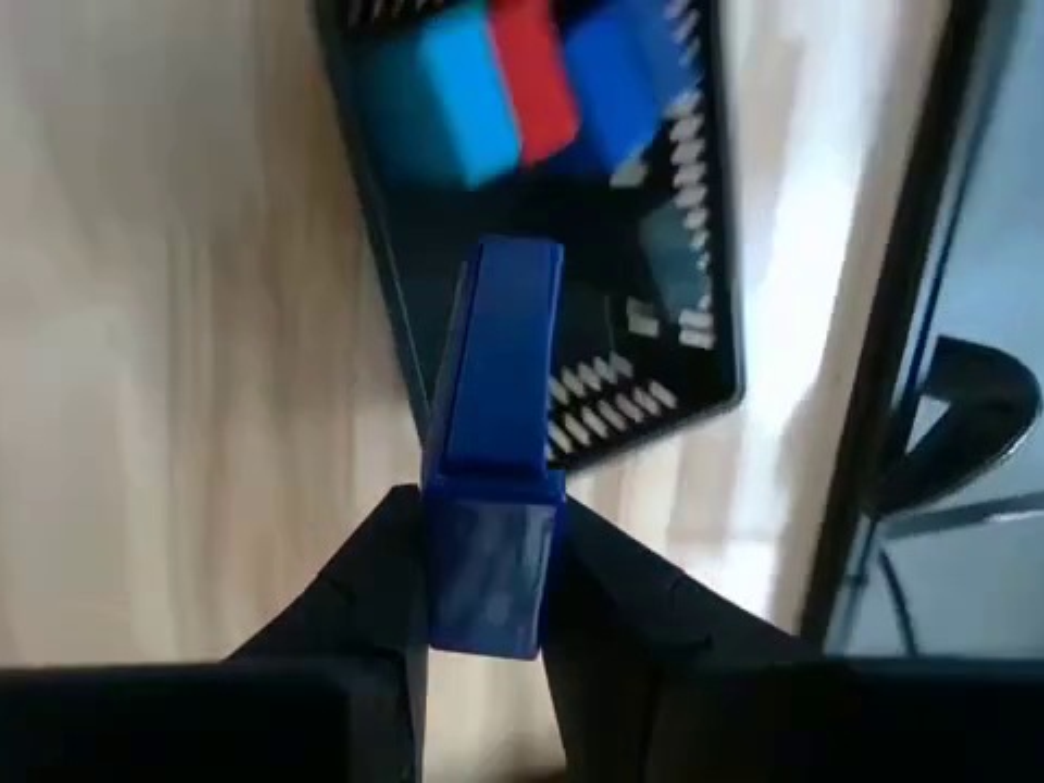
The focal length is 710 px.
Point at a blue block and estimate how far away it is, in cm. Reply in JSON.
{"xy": [492, 492], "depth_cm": 8.3}
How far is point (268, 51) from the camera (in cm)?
20.2
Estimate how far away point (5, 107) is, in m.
0.184
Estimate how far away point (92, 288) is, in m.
0.205
